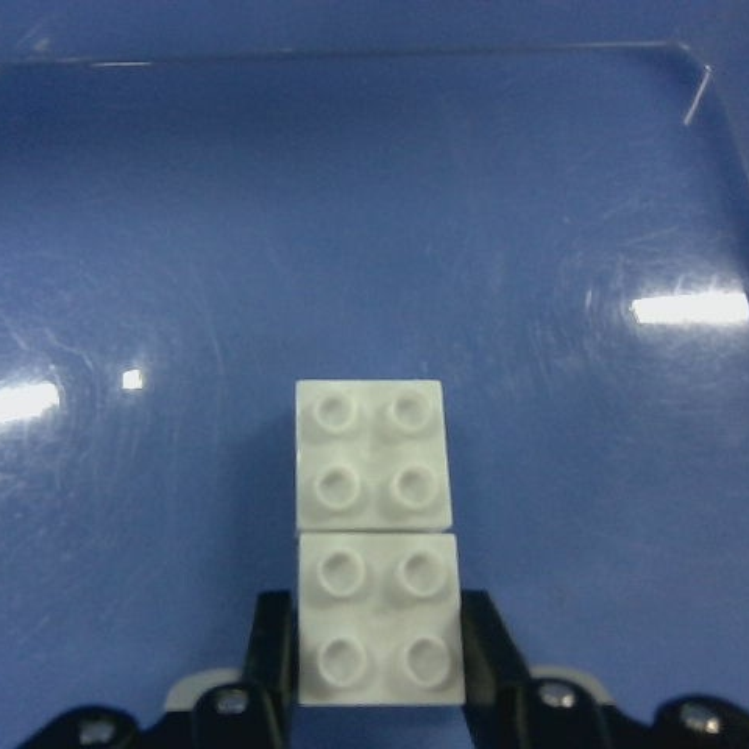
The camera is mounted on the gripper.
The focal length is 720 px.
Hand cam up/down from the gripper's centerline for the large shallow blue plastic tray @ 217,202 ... up
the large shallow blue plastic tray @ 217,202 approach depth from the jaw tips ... 4.3 centimetres
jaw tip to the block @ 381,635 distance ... 2.1 centimetres
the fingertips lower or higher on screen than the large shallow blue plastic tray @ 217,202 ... lower
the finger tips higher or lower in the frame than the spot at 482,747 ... higher
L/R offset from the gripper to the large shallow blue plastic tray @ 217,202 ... 4.0 centimetres to the left
